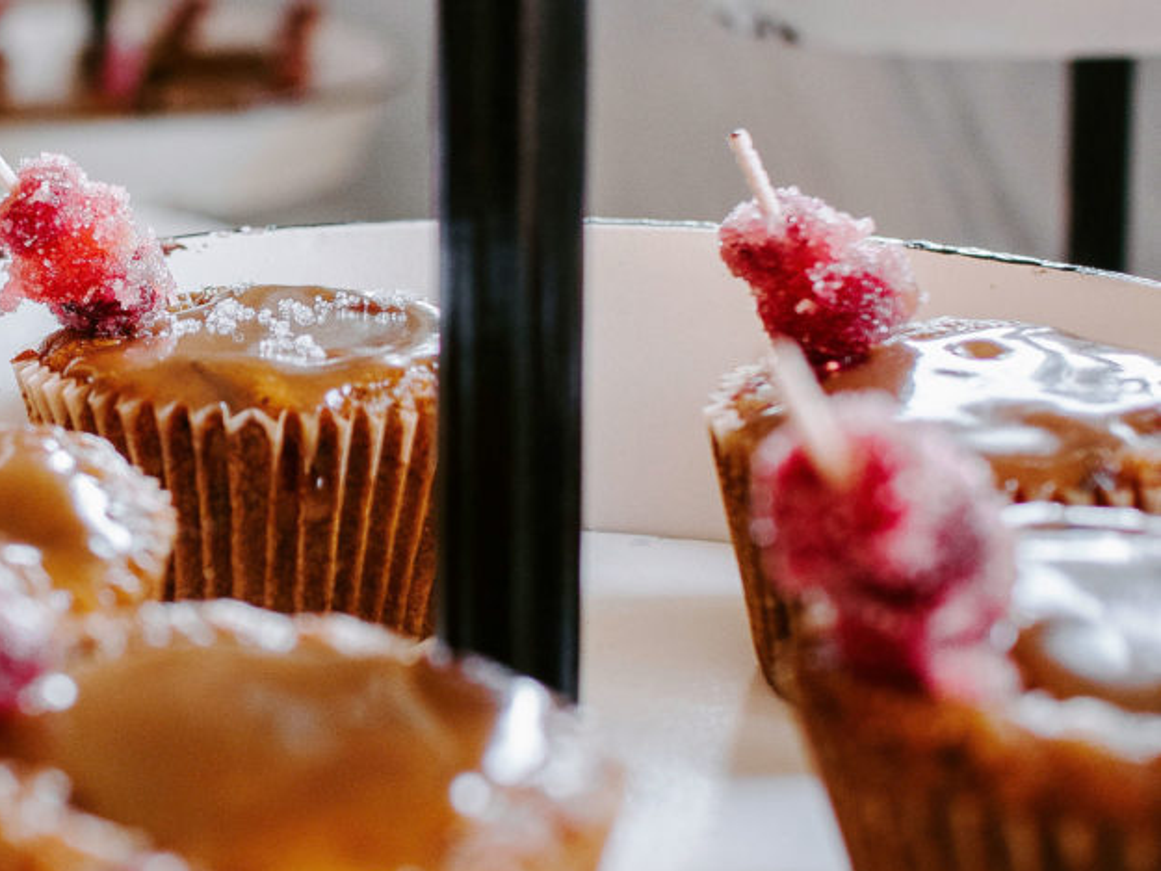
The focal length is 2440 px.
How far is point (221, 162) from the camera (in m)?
0.760
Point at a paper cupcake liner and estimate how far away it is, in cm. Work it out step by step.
Pixel: (279, 498)
Edges: (23, 394), (431, 558)
Size in pixels = √((431 − 23)² + (558 − 394)²) = 440 px
Real size ≈ 6.6 cm
Distance = focal length × real size / size in pixels = 2440 × 6.6 / 440 = 36.6 cm
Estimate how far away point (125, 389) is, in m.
0.360
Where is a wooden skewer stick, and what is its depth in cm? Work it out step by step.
Pixel: (812, 415)
Edges: (777, 340), (846, 485)
Size in pixels = √((846 − 777)² + (485 − 340)²) = 161 px
Real size ≈ 1.6 cm
Distance = focal length × real size / size in pixels = 2440 × 1.6 / 161 = 24.2 cm
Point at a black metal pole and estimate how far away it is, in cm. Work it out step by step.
Pixel: (1098, 160)
Edges: (1096, 266), (1102, 58)
Size in pixels = √((1102 − 1096)² + (266 − 58)²) = 208 px
Real size ≈ 4.9 cm
Distance = focal length × real size / size in pixels = 2440 × 4.9 / 208 = 57.5 cm
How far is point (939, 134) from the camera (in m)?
0.756
